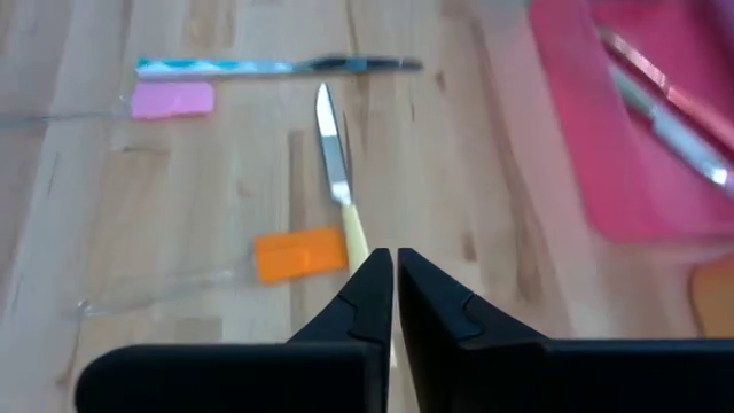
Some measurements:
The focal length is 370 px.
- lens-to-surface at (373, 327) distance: 6.3 cm.
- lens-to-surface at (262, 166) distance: 27.6 cm.
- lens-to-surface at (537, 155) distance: 29.6 cm.
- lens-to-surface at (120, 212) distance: 25.6 cm.
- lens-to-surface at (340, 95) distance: 30.1 cm.
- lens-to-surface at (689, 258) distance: 27.5 cm.
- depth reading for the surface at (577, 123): 28.3 cm.
